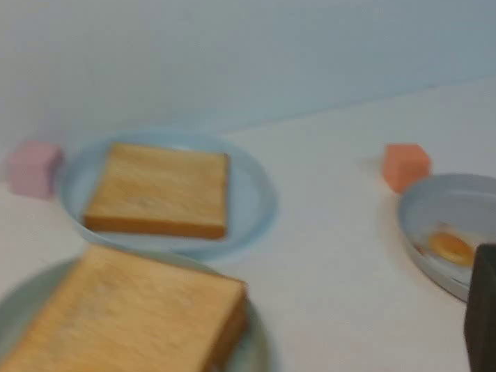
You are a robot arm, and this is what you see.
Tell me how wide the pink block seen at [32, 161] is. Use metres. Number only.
0.039
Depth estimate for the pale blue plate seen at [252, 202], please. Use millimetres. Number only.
590
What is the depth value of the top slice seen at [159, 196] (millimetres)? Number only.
538
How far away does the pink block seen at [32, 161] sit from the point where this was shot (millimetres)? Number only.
542
